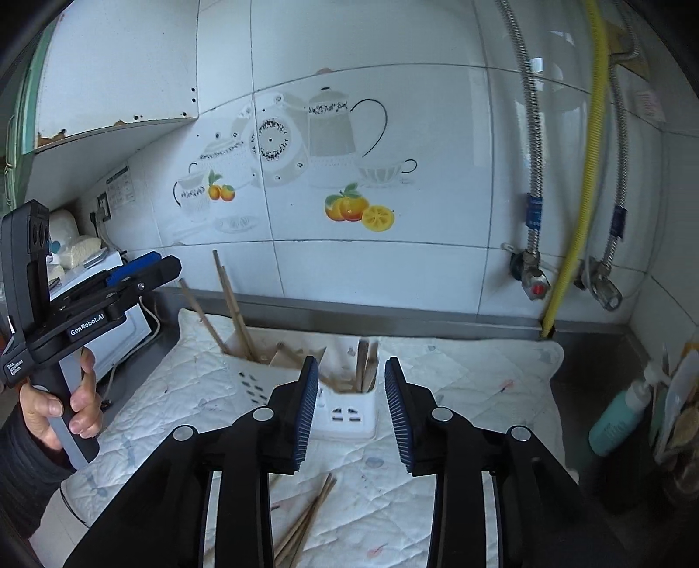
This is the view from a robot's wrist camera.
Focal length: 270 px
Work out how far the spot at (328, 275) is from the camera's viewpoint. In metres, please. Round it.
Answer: About 0.43 metres.
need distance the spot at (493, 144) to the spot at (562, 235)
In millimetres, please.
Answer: About 160 millimetres.
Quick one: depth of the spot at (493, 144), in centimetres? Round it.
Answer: About 26 centimetres.
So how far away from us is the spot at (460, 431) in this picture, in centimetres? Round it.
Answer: About 7 centimetres.
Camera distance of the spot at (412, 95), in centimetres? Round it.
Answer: About 26 centimetres.
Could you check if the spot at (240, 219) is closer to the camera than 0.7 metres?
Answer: Yep.
